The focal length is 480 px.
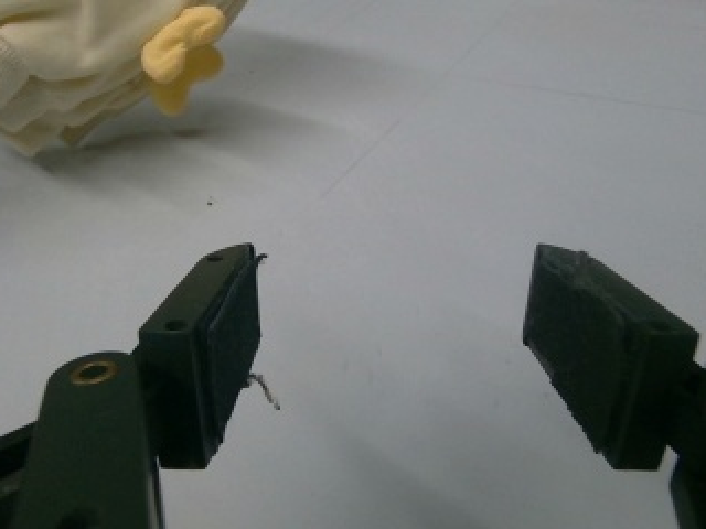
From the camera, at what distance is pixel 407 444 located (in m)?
0.157

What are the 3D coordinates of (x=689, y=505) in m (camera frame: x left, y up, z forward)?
(-0.045, -0.033, 0.064)

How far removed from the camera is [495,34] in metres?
0.345

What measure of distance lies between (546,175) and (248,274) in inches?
7.44

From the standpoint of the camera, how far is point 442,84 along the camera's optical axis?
30.7 centimetres

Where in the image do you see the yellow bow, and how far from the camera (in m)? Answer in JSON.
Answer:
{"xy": [182, 58], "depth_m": 0.247}

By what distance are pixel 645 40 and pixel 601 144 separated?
125mm

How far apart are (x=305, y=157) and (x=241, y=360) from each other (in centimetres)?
19.9

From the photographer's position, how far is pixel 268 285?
0.692ft

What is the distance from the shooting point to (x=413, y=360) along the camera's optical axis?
0.177m

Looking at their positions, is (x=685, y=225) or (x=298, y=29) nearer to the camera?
(x=685, y=225)

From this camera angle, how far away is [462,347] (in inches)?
7.01

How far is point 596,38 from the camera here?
322 millimetres

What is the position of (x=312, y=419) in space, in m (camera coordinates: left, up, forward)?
(0.014, -0.054, 0.166)

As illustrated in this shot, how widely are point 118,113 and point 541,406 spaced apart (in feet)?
0.968

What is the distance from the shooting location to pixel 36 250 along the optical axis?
0.249 metres

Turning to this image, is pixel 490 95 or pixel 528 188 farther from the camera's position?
pixel 490 95

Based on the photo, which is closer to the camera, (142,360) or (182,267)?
(142,360)
